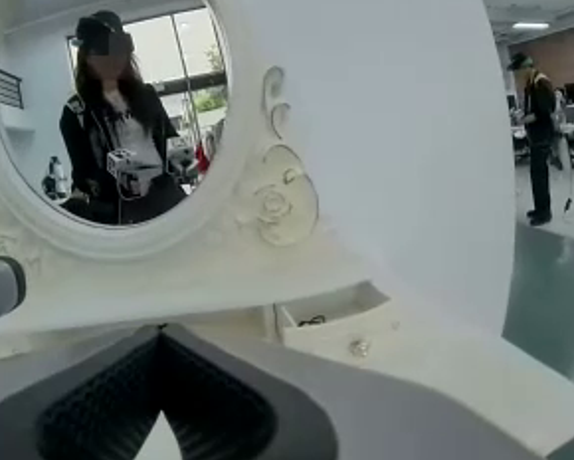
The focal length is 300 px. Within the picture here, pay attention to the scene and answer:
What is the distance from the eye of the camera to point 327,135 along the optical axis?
52.9 cm

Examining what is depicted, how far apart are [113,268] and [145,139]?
0.781 ft

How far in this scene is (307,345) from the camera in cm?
38.4

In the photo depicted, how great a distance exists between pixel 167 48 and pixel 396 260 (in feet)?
1.96

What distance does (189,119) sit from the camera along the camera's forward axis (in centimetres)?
46.3

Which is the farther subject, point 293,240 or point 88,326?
point 293,240

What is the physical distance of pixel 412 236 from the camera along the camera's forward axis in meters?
0.65

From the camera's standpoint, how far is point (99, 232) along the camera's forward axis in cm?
44.5

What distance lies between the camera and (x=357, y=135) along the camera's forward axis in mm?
551

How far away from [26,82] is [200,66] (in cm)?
33.6

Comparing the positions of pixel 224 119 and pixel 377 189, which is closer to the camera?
pixel 224 119

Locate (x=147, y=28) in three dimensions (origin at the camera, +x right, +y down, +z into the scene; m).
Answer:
(-0.218, -0.350, 0.404)

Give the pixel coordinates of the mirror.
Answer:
(105,100)

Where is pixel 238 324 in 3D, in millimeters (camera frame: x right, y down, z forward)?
(-74, 159, 505)

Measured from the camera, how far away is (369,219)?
1.970 ft

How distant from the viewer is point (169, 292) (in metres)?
0.46

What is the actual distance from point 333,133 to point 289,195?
0.13 m

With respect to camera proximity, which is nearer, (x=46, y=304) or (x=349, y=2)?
(x=46, y=304)
